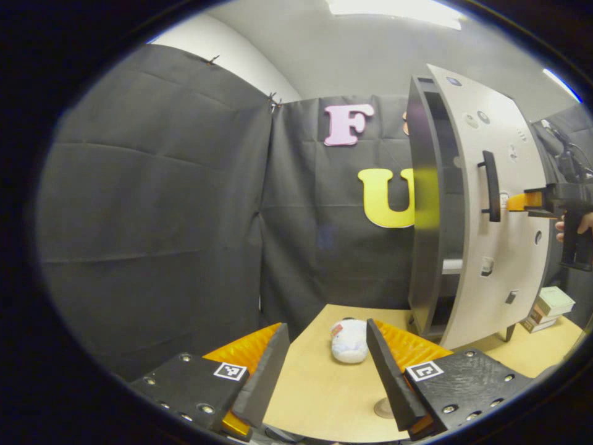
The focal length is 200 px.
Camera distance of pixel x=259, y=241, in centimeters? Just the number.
108.1
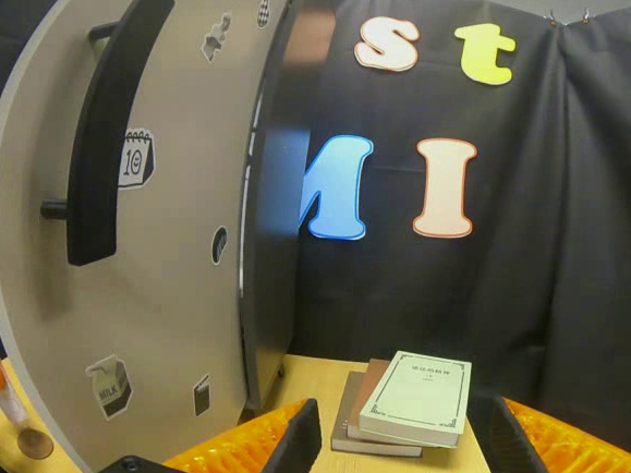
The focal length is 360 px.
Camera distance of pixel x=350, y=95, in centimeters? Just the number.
83.4
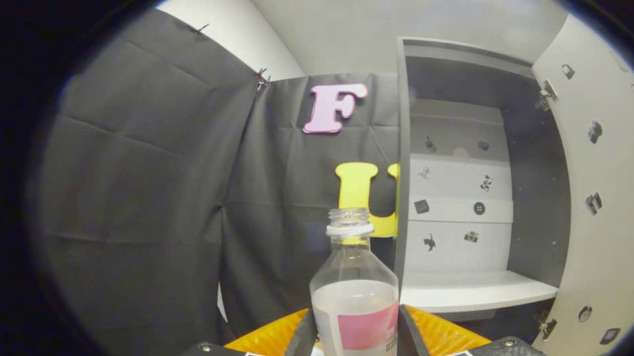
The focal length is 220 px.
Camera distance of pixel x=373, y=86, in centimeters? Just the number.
110.0
